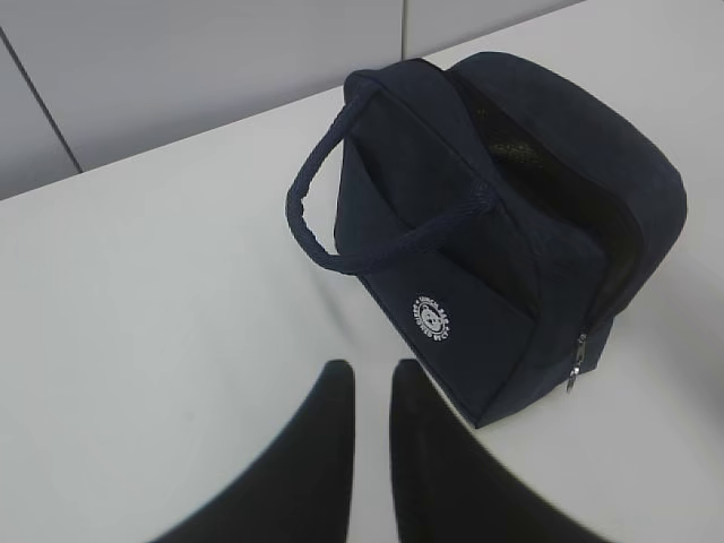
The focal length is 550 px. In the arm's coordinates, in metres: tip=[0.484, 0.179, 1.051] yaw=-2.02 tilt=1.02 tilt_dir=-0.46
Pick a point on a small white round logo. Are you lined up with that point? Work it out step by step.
Small white round logo: pixel (432, 317)
Where the gripper would land if lowered straight down: below the image
Error right in the image ~ 0.047 m
Error up in the image ~ 0.146 m
Image right, in the arm's axes = (cos(yaw), sin(yaw)) = (cos(-2.02), sin(-2.02)) = (-0.434, -0.901)
Image up, in the arm's axes = (-sin(yaw), cos(yaw)) = (0.901, -0.434)
Move = error right * image right + error up * image up = 0.047 * (-0.434, -0.901) + 0.146 * (0.901, -0.434) = (0.111, -0.106) m
New position = tip + move = (0.484, 0.179) + (0.111, -0.106) = (0.595, 0.073) m
Length of the move = sqrt(0.111**2 + (-0.106)**2) = 0.153 m
Lined up (within 0.02 m)? 0.153 >= 0.02, so no
